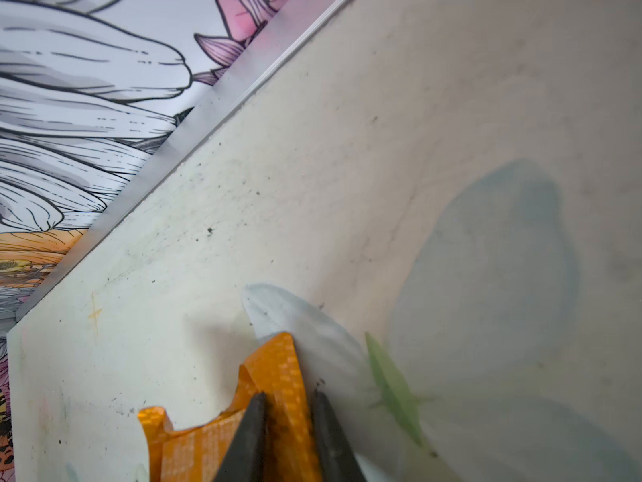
Estimate the camera's range to the surface at (350, 434). In mm, please. No need to be exact.
=> 90 mm
Estimate the camera's range to the surface at (363, 252). In mm, please. No need to be exact.
=> 90 mm
Estimate the camera's range to the surface at (458, 340). In mm, please. No need to be exact.
=> 76 mm
Estimate the camera's range to the surface at (501, 58). In mm, please. No need to be exact.
=> 74 mm
Estimate the camera's range to the surface at (37, 460). In mm, please. No need to be exact.
=> 328 mm
Estimate the camera's range to the surface at (429, 22). In mm, please. No need to be exact.
=> 83 mm
Depth to the surface at (13, 220), please. In mm, please. No need to be exact.
=> 210 mm
Estimate the true distance between the surface at (363, 252) and the surface at (13, 220). In mm, please. No need to be exact.
=> 313 mm
